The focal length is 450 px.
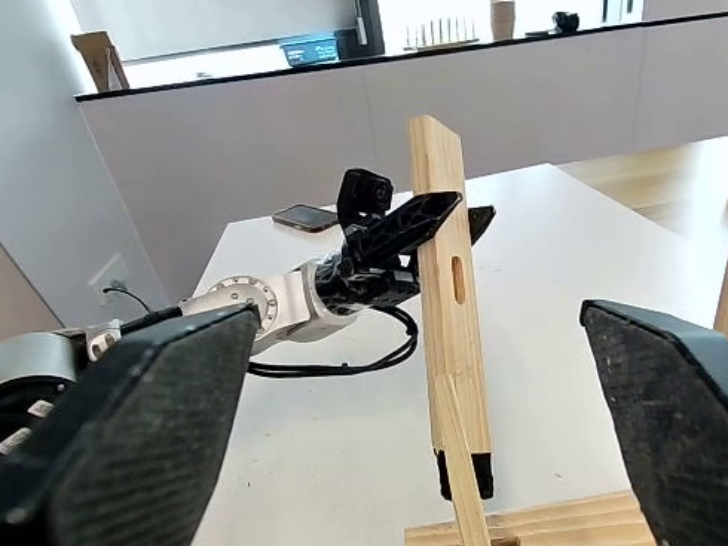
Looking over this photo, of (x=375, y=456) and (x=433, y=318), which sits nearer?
(x=433, y=318)

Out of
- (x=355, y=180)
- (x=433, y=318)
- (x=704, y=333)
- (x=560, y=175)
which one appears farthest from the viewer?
(x=560, y=175)

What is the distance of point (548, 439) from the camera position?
1.137 ft

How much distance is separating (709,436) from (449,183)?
0.25 meters

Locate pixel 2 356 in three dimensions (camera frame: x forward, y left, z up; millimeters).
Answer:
(346, 255, -61)

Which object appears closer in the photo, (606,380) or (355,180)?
(606,380)

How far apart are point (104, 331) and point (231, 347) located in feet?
1.11

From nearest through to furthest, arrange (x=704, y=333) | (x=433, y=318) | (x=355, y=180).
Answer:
1. (x=704, y=333)
2. (x=433, y=318)
3. (x=355, y=180)

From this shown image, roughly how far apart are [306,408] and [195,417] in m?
0.38

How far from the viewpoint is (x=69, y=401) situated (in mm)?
64

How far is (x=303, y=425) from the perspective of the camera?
0.42m

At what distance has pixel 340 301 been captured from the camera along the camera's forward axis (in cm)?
35.7

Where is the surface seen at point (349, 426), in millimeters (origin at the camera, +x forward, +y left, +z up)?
(405, 13, -140)

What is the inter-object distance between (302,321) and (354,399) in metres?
0.11

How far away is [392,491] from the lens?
0.34 meters

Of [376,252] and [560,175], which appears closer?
[376,252]

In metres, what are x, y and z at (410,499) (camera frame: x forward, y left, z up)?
(0.326, -0.035, -0.169)

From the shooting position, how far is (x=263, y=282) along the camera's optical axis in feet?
1.28

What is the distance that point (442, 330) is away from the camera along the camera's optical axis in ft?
0.80

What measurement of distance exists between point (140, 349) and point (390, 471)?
0.32 meters

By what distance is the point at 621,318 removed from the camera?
82 mm

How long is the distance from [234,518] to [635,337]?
0.35 m

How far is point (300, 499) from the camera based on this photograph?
34.7 cm
